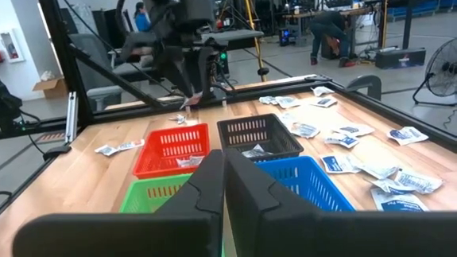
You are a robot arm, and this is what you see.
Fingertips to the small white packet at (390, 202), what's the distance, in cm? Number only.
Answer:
31.2
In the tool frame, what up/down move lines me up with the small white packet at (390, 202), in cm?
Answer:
15.4 down
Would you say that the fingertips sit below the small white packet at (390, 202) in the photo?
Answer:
no
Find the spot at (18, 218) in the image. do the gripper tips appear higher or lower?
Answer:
higher
